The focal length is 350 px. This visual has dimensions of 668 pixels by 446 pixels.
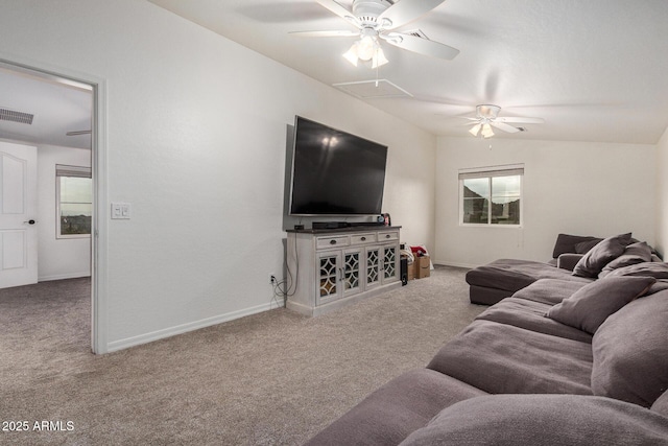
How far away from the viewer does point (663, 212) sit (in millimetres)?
4086

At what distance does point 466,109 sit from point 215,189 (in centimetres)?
328

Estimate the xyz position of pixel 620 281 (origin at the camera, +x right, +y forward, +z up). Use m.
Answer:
(1.46, 1.80, -0.30)

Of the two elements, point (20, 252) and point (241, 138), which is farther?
point (20, 252)

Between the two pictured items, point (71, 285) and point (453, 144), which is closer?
point (71, 285)

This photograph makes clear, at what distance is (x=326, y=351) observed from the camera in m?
2.62

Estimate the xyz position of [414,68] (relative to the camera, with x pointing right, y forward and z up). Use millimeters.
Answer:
(779, 3396, 1487)

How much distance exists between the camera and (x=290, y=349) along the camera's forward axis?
105 inches

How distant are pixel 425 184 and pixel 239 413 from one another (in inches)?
217

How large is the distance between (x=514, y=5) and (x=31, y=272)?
6598 millimetres

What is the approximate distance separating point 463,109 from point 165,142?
357 cm

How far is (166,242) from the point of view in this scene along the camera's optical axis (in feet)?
9.48

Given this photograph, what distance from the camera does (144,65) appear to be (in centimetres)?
273

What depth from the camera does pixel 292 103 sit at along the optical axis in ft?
12.9

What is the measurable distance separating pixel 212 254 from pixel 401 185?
358cm

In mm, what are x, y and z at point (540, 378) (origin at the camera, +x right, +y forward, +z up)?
(732, 1252, -552)

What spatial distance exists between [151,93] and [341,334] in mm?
2481

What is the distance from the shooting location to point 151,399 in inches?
76.0

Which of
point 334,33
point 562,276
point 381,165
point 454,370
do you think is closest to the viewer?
point 454,370

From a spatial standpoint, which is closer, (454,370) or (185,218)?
(454,370)

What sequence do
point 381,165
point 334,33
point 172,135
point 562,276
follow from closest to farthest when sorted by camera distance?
point 334,33
point 172,135
point 562,276
point 381,165

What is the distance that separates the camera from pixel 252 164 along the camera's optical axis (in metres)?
3.54

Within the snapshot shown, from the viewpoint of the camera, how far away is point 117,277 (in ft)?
8.58
